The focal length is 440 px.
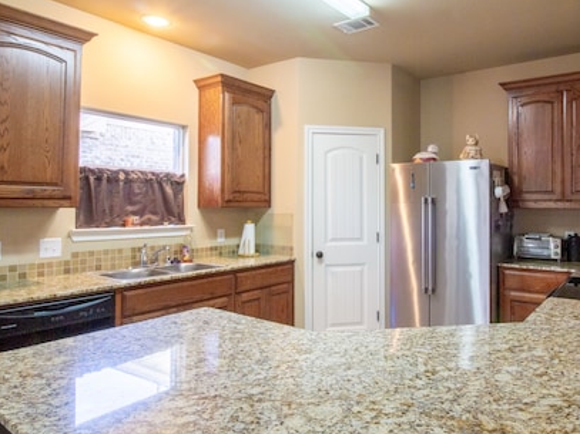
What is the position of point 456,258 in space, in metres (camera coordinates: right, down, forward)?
(1.33, 0.33, 3.35)

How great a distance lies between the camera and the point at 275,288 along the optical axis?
3.71 metres

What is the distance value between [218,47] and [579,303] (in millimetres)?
3223

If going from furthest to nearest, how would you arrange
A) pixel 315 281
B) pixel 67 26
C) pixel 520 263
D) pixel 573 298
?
1. pixel 315 281
2. pixel 520 263
3. pixel 67 26
4. pixel 573 298

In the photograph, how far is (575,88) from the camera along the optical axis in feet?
10.3

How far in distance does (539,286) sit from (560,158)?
1.05 meters

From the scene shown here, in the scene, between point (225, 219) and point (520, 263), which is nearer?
point (520, 263)

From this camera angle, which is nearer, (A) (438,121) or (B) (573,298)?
(B) (573,298)

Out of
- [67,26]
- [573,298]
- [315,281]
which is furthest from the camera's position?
[315,281]

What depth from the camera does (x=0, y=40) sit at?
2552mm

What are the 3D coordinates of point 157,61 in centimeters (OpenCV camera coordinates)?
(-101, -122, 356)

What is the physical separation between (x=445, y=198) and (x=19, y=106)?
2854 mm

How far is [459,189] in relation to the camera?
10.8ft

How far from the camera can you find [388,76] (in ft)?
12.8

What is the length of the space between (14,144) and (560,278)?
358 centimetres

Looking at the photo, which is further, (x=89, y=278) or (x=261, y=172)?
(x=261, y=172)

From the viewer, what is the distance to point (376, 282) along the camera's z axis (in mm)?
3917

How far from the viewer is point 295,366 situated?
1.19m

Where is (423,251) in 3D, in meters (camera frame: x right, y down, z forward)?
(1.11, 0.28, 3.52)

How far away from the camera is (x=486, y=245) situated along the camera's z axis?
3.20 m

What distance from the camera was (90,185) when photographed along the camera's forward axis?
3.27m

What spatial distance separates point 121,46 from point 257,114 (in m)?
1.14

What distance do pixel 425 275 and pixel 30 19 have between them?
3.11 metres
